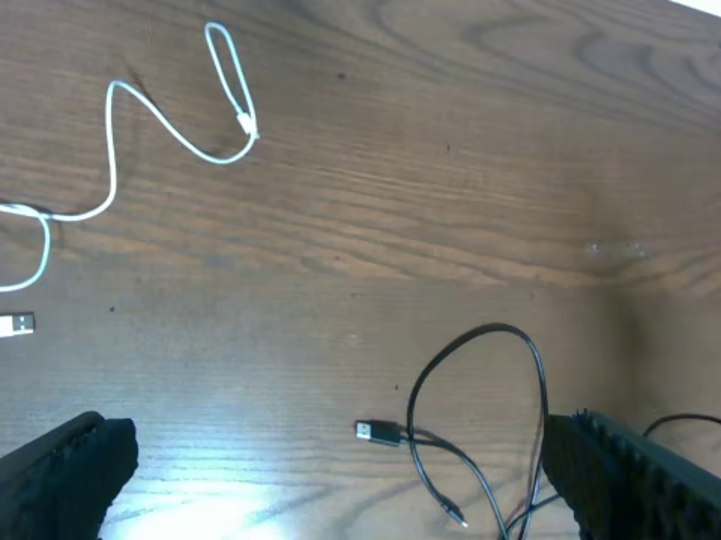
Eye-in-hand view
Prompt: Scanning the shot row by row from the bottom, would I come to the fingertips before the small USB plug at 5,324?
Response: yes

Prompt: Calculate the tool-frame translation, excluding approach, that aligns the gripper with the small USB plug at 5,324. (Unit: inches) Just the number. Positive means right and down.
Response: -9.3, 4.4

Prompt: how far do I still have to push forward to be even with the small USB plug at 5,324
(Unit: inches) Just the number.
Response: 8.6

